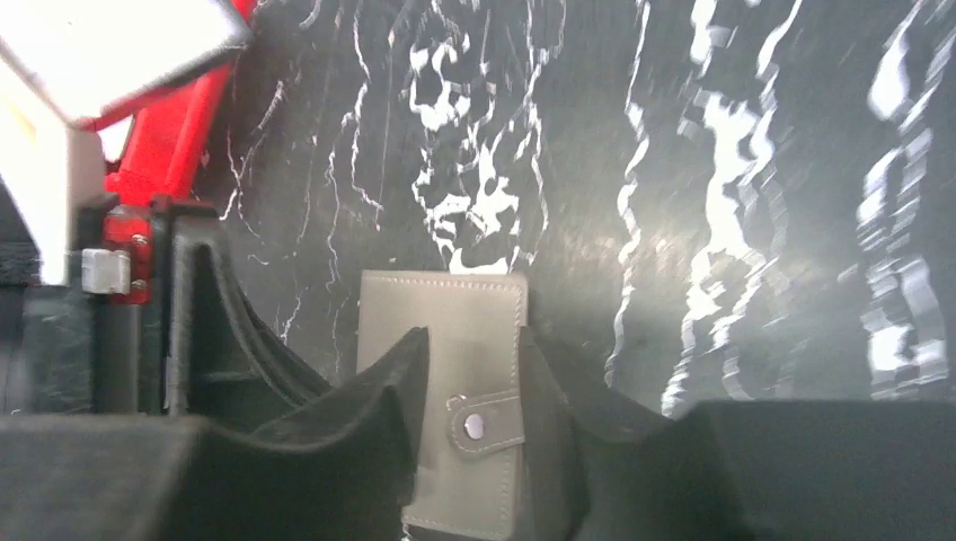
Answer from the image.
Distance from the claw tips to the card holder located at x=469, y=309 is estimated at 0.049 meters.
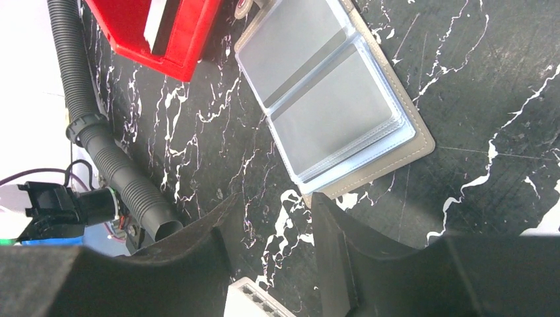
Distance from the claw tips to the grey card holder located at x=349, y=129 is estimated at 0.070 meters.
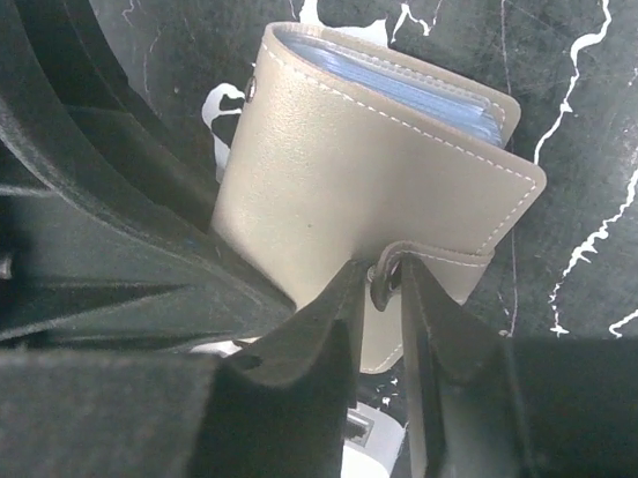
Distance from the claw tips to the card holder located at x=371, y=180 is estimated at 0.031 meters.
